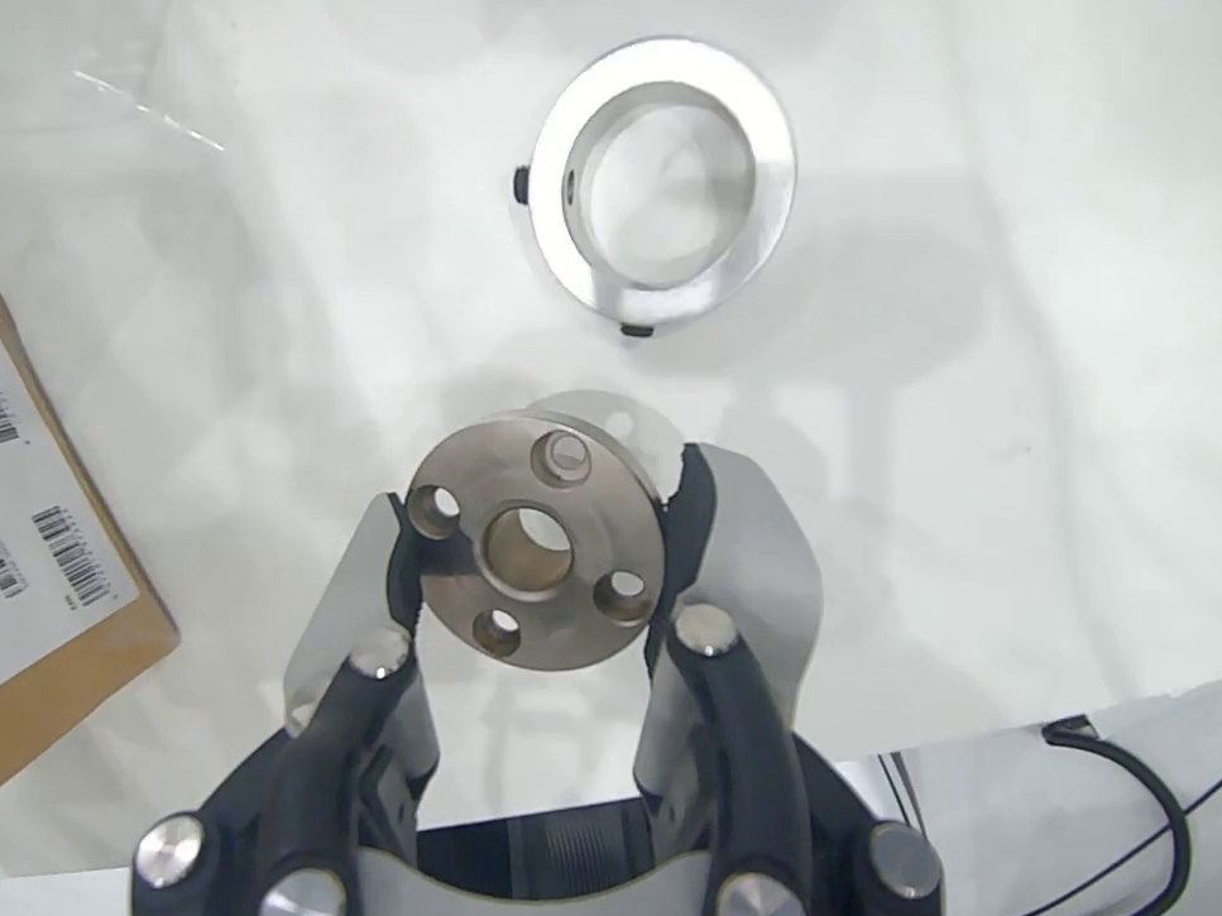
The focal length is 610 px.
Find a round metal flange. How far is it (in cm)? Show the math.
Position in the image: (545, 570)
Opposite edges: (514, 412), (562, 669)
Size in the image = √((562 − 514)² + (669 − 412)²) = 261 px
Actual size ≈ 5.2 cm
Distance from the camera = focal length × actual size / size in the image = 610 × 5.2 / 261 = 12.2 cm
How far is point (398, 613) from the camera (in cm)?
9.9
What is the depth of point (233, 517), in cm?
19.1
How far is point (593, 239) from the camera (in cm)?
12.9
